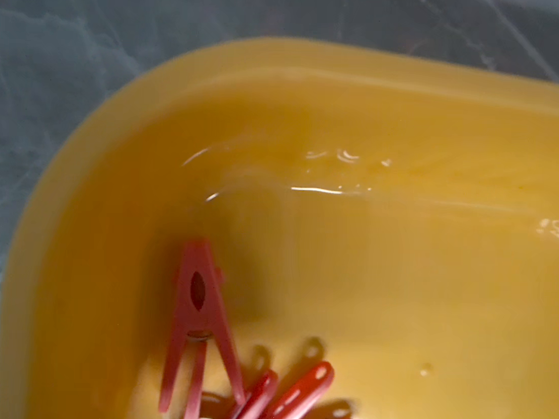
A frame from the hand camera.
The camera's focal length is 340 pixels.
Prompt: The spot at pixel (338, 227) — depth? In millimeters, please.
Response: 123

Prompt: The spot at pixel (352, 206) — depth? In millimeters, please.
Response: 124

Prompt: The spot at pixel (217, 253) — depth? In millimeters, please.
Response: 118

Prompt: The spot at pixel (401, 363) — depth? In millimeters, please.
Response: 128

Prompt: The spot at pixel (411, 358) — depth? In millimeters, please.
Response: 129

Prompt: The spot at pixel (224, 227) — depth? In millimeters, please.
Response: 118

